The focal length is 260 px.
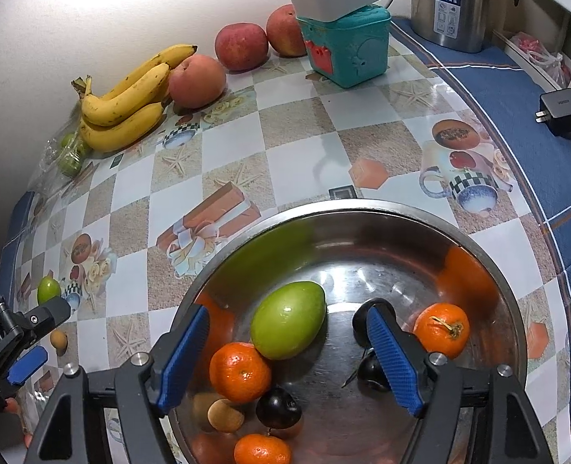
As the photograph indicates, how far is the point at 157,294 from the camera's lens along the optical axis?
8.02 inches

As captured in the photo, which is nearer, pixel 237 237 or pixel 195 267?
pixel 237 237

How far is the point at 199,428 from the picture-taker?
0.133m

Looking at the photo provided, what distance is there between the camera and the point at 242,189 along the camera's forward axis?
0.721ft

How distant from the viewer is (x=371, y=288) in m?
0.164

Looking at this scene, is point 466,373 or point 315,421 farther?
point 315,421

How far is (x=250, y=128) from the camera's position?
247 millimetres

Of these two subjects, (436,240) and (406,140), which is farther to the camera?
(406,140)

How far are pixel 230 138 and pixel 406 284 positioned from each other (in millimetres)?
213

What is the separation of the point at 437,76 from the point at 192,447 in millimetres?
429

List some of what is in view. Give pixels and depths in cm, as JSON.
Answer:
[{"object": "bowl", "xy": [371, 221], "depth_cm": 15.6}, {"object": "mandarins", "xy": [239, 371], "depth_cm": 13.3}]

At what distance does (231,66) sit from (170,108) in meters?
0.108

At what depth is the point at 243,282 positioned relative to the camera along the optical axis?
0.568ft

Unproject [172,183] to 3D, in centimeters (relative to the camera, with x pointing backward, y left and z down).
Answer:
(-24.8, 11.9, -5.2)

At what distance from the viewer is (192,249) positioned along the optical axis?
211 mm

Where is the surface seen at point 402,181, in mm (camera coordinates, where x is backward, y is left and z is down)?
(-186, -93, -41)

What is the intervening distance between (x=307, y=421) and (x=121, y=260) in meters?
0.232

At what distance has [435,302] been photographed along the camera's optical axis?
0.148m
